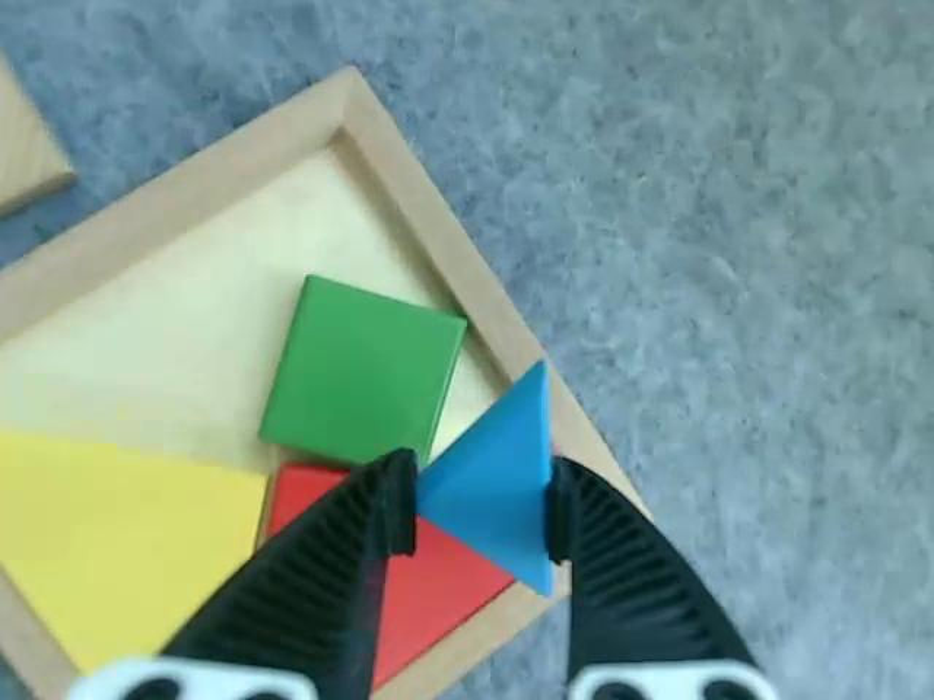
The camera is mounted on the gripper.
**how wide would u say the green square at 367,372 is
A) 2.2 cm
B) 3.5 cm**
B

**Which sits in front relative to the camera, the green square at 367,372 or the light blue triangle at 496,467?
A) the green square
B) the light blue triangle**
B

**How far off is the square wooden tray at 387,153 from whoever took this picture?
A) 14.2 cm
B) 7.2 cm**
A

